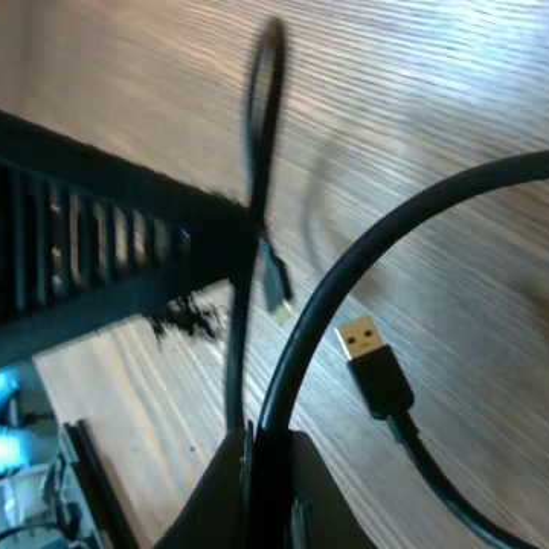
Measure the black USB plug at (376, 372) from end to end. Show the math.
Real span ≈ 2.5 cm
Edges: (353, 322), (397, 415)
Span in the image = sqrt((397 - 353)^2 + (415 - 322)^2) = 103 px
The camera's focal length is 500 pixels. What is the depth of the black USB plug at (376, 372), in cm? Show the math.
Depth = focal length * real span / span in the image = 500 * 2.5 / 103 = 12.1 cm
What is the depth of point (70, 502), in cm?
43.5
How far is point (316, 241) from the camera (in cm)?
23.5
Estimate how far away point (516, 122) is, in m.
0.16
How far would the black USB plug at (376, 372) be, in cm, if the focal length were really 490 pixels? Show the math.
Depth = focal length * real span / span in the image = 490 * 2.5 / 103 = 11.9 cm
